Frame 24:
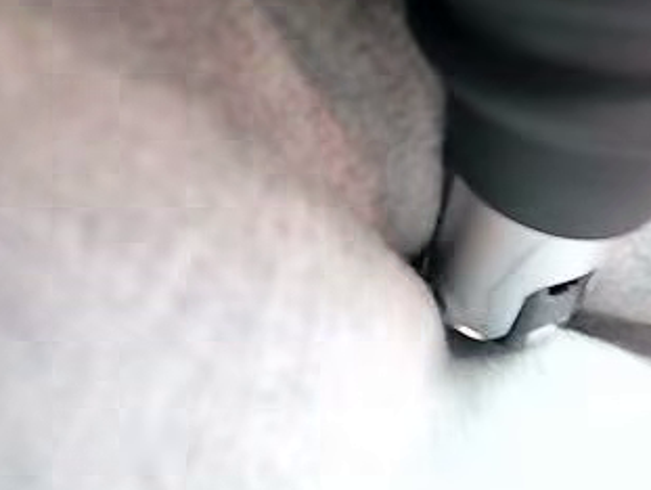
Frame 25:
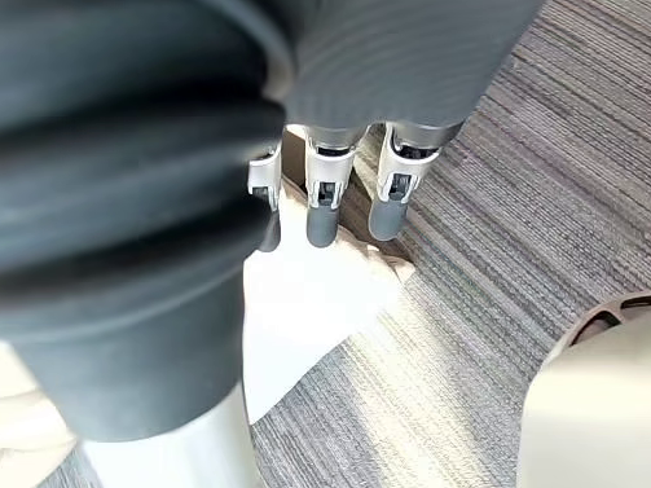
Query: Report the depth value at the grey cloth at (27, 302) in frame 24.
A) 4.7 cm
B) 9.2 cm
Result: A
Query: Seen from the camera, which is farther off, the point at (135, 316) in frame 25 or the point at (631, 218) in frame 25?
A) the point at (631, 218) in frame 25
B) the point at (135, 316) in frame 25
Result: A
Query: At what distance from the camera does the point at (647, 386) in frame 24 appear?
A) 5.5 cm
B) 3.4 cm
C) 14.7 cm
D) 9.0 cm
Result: D
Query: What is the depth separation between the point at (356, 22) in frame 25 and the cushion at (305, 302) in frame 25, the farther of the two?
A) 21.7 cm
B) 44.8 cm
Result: B
